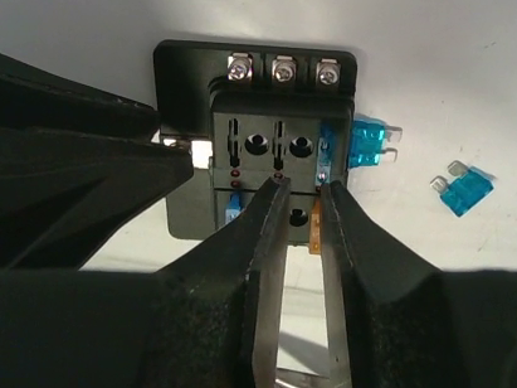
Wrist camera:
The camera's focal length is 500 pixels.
(1) Is the blue fuse seen at (462, 194) small enough across to fit a 3 centimetres opening? (yes/no)
Solution: yes
